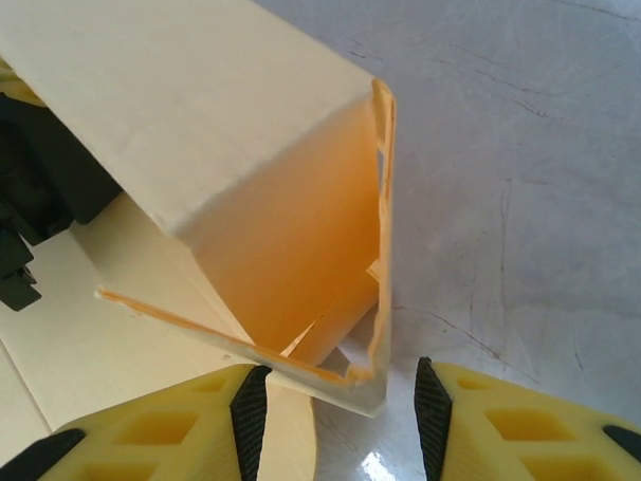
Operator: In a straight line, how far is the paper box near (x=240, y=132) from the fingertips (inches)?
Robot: Looks like 2.4 inches.
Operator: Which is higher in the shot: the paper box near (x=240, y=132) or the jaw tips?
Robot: The paper box near (x=240, y=132) is higher in the shot.
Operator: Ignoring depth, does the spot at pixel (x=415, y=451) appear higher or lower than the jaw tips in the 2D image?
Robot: In the 2D image, the spot at pixel (x=415, y=451) appears lower than the jaw tips.
